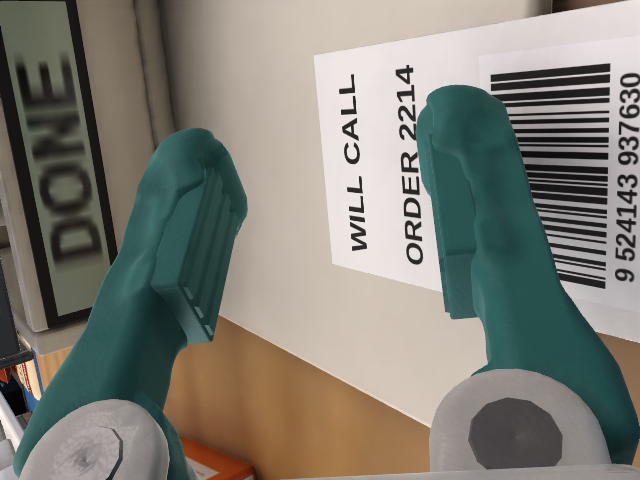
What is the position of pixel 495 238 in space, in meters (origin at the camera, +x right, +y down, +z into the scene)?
(0.025, 0.000, 0.085)

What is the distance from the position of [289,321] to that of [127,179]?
0.086m

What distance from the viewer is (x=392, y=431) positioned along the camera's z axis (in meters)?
0.188

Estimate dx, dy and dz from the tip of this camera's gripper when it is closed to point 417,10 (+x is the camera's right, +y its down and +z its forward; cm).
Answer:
(2.0, -3.5, 1.2)

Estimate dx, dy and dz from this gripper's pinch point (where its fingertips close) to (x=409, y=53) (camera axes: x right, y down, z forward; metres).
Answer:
(0.019, -0.026, 0.016)

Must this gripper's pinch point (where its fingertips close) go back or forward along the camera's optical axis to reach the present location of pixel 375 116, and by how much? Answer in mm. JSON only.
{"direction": "forward", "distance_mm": 29}

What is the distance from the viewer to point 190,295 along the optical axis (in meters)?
0.096

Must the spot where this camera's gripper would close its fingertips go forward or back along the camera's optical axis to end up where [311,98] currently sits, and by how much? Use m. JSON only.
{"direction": "forward", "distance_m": 0.049}

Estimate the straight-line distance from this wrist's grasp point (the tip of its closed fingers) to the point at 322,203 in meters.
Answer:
0.056

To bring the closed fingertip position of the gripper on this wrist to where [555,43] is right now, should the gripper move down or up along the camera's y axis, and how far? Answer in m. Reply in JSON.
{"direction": "up", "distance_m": 0.020}

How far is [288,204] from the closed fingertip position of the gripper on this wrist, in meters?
0.071

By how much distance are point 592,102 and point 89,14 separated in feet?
0.583

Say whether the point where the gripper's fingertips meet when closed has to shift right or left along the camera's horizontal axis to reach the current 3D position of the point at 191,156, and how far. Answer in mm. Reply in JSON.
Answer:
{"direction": "left", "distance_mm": 25}

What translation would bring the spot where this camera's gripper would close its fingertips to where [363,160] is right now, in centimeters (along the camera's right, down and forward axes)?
(1.0, -0.4, 3.7)

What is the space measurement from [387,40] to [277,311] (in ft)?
0.343

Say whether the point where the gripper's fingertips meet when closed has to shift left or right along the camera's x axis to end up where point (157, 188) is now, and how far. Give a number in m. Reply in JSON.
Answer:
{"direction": "left", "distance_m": 0.032}

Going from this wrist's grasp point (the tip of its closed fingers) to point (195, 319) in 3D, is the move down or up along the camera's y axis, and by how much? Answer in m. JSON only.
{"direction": "down", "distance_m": 0.030}

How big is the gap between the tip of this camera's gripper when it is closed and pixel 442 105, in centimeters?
2.7

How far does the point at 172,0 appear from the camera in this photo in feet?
0.727

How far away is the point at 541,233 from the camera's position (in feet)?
0.280
